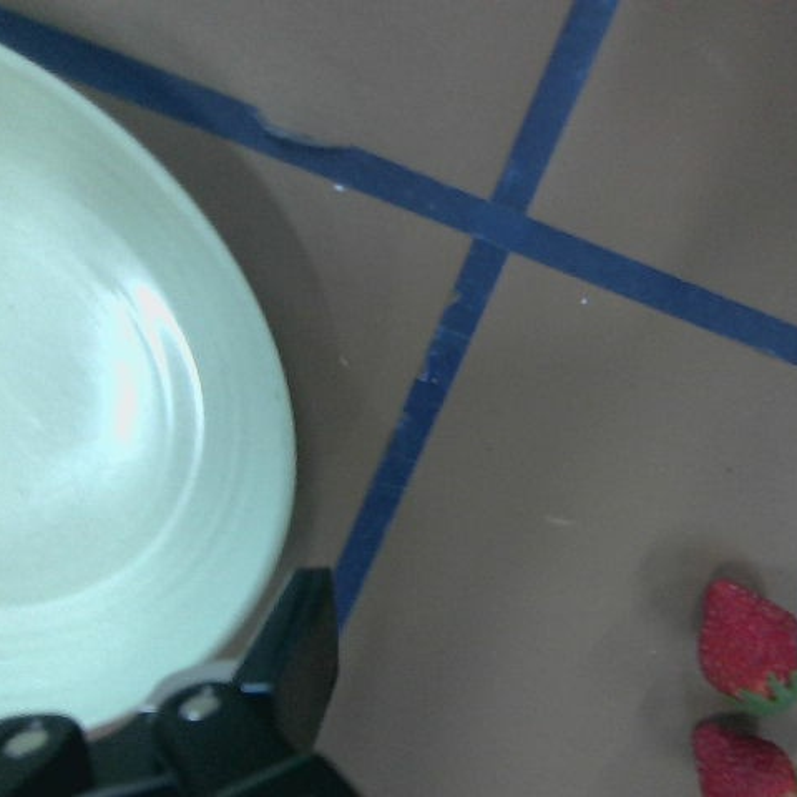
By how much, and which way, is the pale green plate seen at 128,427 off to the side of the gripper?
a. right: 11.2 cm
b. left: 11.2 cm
b.
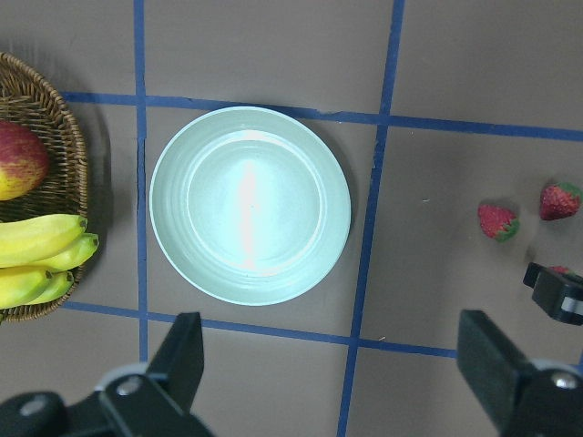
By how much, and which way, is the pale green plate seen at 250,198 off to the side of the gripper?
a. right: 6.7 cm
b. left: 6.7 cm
b.
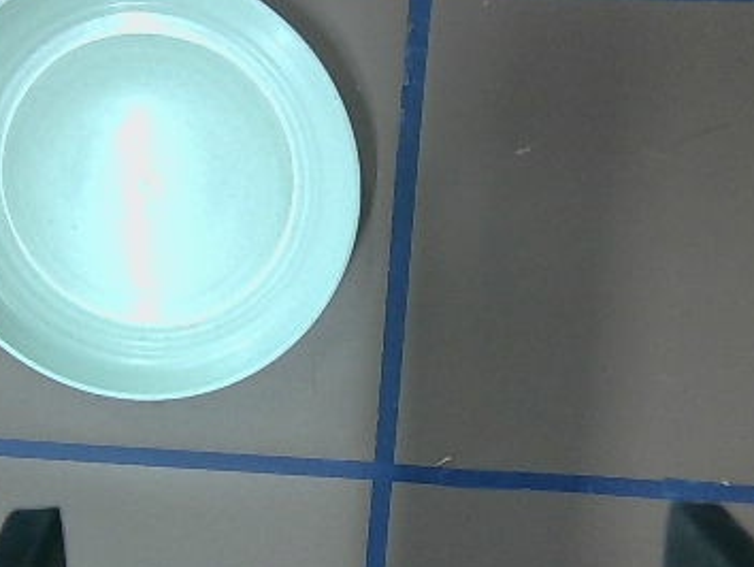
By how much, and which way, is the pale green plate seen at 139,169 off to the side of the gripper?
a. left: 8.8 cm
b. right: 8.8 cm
a.
